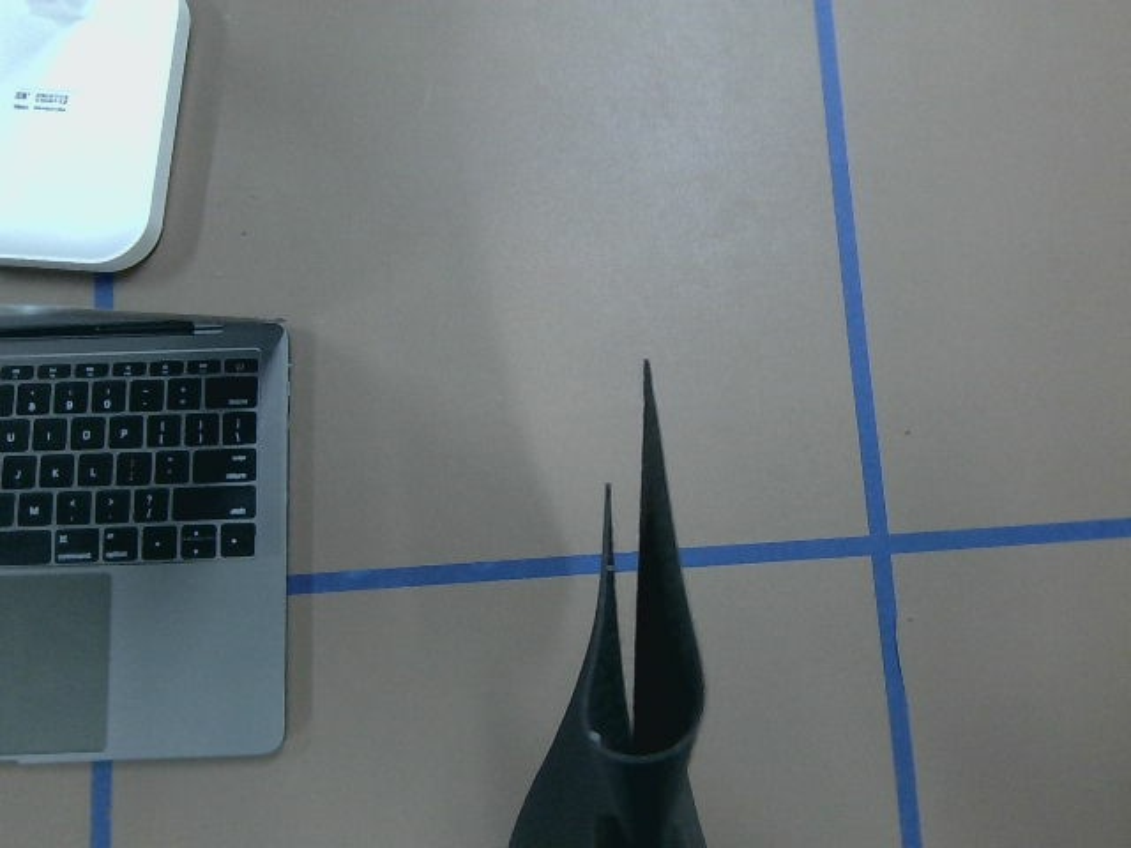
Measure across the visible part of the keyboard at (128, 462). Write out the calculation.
Actual span ≈ 10.0 cm
Edge pixels: (126, 361), (131, 563)
Apparent span = √((131 - 126)² + (563 - 361)²) = 202 px
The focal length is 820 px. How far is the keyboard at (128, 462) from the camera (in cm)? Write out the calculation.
Depth = focal length × actual span / apparent span = 820 × 10.0 / 202 = 40.6 cm
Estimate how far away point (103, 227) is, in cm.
41.7
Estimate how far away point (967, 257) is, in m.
0.435
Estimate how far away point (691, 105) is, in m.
0.443
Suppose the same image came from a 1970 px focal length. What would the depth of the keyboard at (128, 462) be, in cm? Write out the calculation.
Depth = focal length × actual span / apparent span = 1970 × 10.0 / 202 = 97.5 cm
